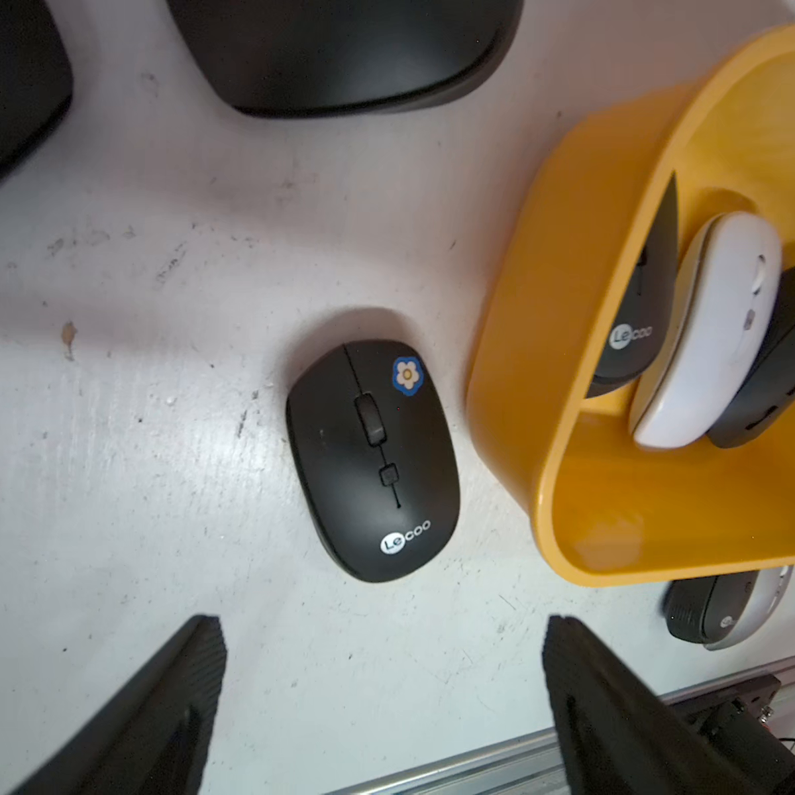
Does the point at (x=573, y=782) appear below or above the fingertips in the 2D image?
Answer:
below
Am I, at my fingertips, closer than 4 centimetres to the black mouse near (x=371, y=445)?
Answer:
no
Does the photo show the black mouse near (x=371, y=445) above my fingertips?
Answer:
yes
